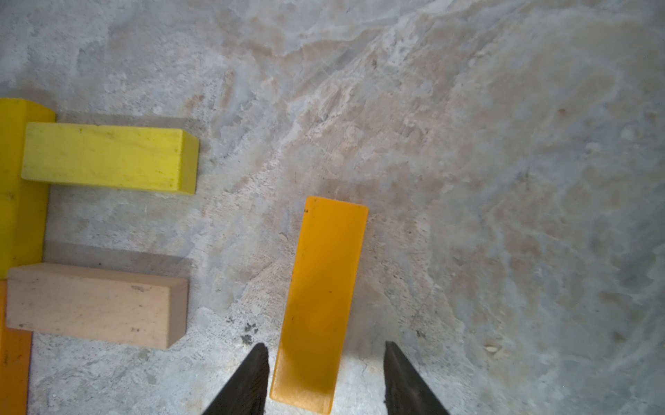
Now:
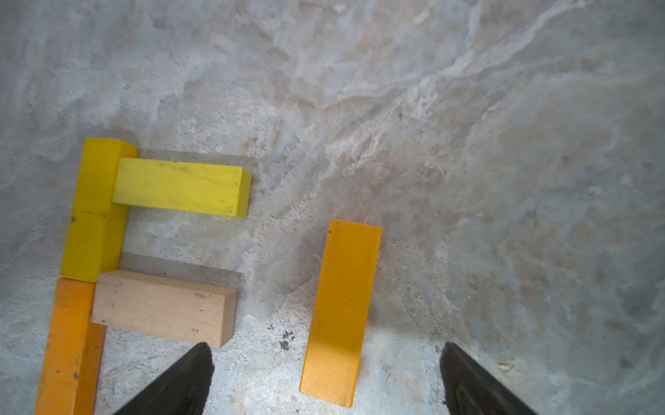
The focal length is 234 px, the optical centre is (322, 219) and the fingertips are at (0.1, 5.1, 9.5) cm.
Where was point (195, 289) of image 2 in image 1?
[132, 281]
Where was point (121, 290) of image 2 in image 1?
[39, 287]
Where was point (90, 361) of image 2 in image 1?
[13, 372]
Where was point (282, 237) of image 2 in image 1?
[239, 214]
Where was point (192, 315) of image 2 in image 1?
[131, 312]
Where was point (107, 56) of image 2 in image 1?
out of view
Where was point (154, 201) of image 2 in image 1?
[75, 176]
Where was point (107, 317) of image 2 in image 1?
[25, 321]
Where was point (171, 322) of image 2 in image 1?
[105, 321]
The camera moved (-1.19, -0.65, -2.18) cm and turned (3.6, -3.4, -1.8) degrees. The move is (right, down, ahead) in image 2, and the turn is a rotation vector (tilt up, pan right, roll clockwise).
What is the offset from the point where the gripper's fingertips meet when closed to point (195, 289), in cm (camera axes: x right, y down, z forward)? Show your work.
In image 1: (132, 281)
Lens distortion: small
With the camera's turn undone = (132, 281) rotated by (-3.6, 3.4, 1.8) degrees = (149, 288)
Parallax in x = 149 - 195 = -46 px
Pixels from centre = 149 - 322 = -173 px
Depth = (focal length * move right - pixels from centre * move ahead) / parallax = (234 * (-1.19) - (-173) * (-2.18)) / (-46) = (-278.46 - 377.14) / (-46) = -655.6 / (-46) = 14.3 cm
Right of the camera ≈ -7.8 cm
Down from the camera ≈ 3.9 cm
From the fingertips = (right, down, depth) - fingertips = (-7.8, 3.9, 14.3) - (0.1, 5.1, 9.5) = (-7.9, -1.2, 4.8) cm
Would closing now pinch that exact spot? no
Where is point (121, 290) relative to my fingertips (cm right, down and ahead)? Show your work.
In image 1: (39, 287)
Lens distortion: small
With the camera's turn undone = (39, 287) rotated by (-3.6, 3.4, 1.8) degrees = (64, 290)
Parallax in x = 64 - 121 = -57 px
Pixels from centre = 64 - 322 = -258 px
Depth = (focal length * move right - pixels from centre * move ahead) / parallax = (234 * (-1.19) - (-258) * (-2.18)) / (-57) = (-278.46 - 562.44) / (-57) = -840.9 / (-57) = 14.8 cm
Right of the camera ≈ -12.8 cm
Down from the camera ≈ 4.1 cm
From the fingertips = (right, down, depth) - fingertips = (-12.8, 4.1, 14.8) - (0.1, 5.1, 9.5) = (-12.9, -1.0, 5.3) cm
Would closing now pinch that exact spot? no
